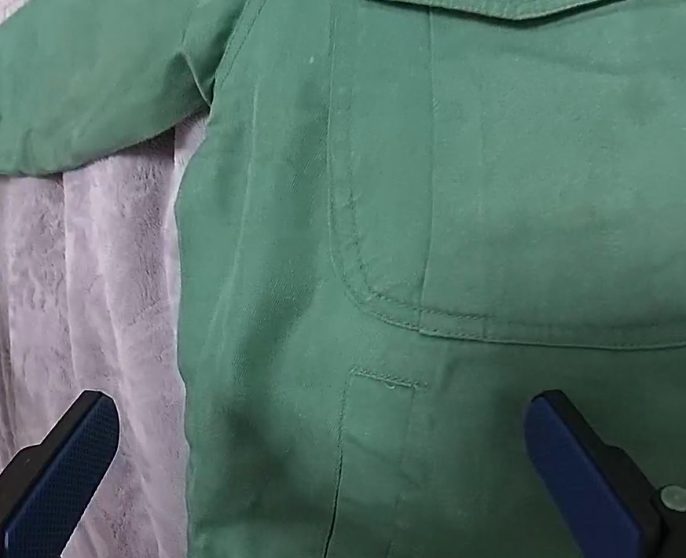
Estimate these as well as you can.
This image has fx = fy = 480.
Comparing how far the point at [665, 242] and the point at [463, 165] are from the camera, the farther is the point at [463, 165].
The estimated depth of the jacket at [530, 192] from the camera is 112 millimeters.
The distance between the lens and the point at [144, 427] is 210 millimeters.
